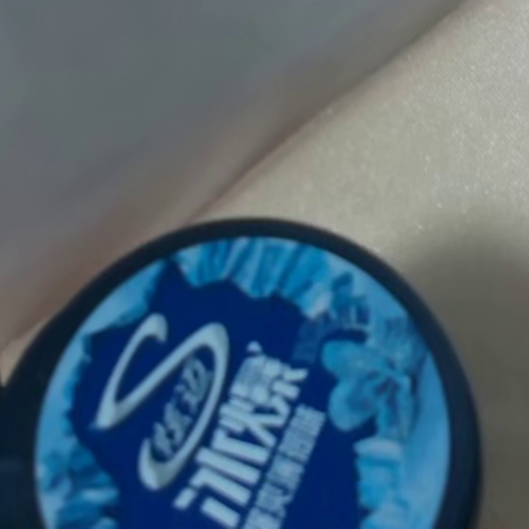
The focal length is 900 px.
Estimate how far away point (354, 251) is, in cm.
9.9
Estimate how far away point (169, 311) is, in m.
0.096
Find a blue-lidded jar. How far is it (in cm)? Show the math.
Position in the image: (248, 377)
Edge pixels: (14, 374), (463, 374)
Apparent size = 463 - 14 = 449 px
True size ≈ 4.6 cm
Depth = focal length × true size / apparent size = 900 × 4.6 / 449 = 9.2 cm
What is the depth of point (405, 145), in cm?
19.8
